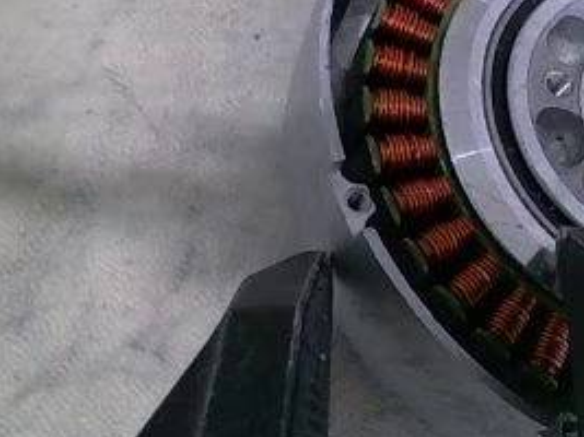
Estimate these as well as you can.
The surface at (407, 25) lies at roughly 108 millimeters from the camera.
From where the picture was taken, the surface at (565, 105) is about 110 millimeters away.
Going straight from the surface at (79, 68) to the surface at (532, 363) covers 73 millimeters.
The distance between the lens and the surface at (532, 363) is 95 millimeters.
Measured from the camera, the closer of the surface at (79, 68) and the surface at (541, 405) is the surface at (541, 405).
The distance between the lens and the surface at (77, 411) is 108 millimeters.
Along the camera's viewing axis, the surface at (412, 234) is 99 millimeters out.
